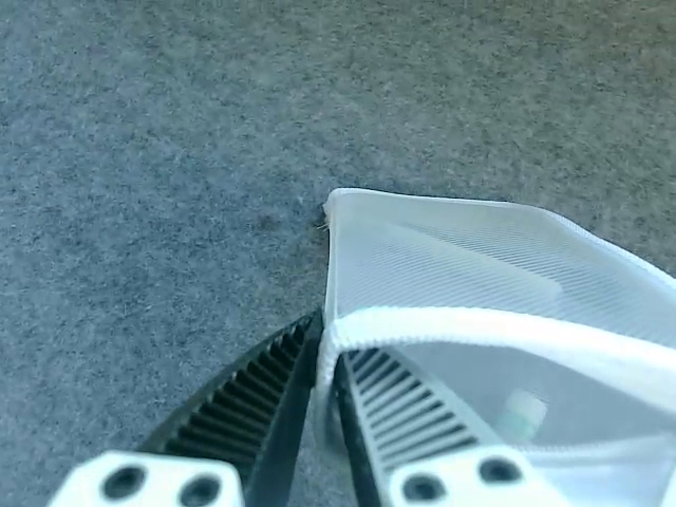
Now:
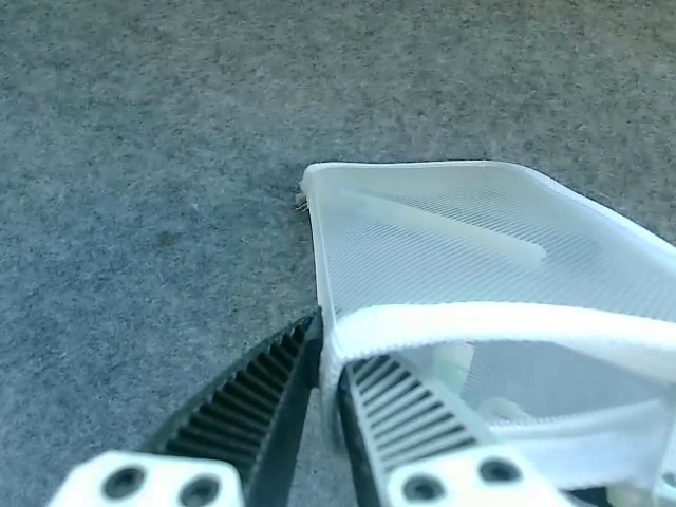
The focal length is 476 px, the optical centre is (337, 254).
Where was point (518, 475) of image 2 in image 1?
on the gripper
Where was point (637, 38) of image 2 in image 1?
out of view
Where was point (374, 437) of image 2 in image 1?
on the gripper
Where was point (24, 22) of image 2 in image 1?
out of view
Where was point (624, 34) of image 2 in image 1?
out of view
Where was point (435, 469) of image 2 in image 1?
on the gripper
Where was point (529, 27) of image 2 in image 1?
[664, 106]
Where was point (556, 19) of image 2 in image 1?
out of view
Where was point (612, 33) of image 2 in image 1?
out of view
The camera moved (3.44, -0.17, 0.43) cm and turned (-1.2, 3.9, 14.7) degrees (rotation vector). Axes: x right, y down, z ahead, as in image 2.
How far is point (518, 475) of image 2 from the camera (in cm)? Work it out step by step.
Match in image 1: it moves with the camera, so can't triangulate
Estimated depth ≈ 7.5 cm
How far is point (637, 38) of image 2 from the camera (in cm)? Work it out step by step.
Match in image 1: out of view, so can't triangulate
Estimated depth ≈ 32.7 cm
